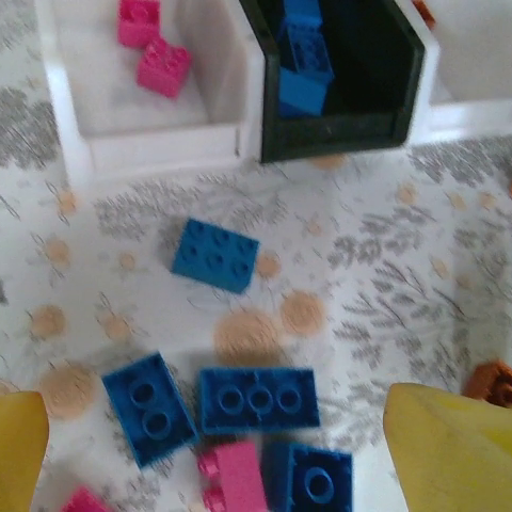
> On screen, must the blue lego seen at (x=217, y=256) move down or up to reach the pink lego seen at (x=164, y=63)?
Up
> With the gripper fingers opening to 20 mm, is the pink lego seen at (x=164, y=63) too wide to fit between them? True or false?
True
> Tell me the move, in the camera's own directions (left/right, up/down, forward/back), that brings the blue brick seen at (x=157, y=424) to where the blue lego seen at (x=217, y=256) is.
Right: 31 mm; up: 83 mm; forward: 43 mm
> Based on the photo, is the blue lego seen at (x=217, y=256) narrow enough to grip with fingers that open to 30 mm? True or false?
False
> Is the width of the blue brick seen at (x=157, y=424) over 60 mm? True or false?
False
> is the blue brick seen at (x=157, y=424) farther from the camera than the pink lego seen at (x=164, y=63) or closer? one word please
Closer
